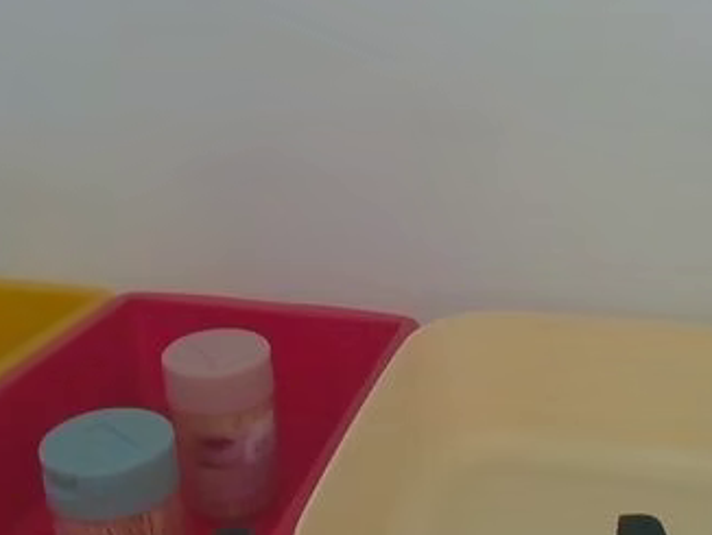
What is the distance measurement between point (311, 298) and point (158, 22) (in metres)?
0.178

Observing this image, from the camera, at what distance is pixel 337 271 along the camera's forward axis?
52.1 centimetres

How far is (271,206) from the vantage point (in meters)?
0.519

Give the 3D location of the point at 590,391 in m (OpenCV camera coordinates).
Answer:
(0.123, 0.065, 0.442)

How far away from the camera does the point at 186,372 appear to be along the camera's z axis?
371 millimetres

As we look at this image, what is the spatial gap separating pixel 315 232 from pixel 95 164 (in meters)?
0.144

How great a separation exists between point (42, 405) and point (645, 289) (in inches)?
12.76

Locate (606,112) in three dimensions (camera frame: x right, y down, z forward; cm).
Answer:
(13.0, -8.0, 44.8)

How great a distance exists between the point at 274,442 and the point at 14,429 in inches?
4.84

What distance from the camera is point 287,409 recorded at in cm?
47.1

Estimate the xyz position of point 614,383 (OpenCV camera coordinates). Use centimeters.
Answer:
(13.5, 6.0, 43.7)

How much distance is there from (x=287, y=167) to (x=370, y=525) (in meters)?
0.226

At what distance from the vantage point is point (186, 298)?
489mm

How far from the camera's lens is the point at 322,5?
1.545 ft

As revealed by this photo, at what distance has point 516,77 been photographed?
0.455m

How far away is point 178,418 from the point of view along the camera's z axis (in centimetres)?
38.1

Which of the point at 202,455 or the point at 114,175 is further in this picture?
the point at 114,175

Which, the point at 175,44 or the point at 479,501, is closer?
the point at 479,501

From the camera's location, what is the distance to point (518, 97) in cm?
45.8

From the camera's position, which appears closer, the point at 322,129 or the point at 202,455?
the point at 202,455

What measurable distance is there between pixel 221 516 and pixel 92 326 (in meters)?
0.133
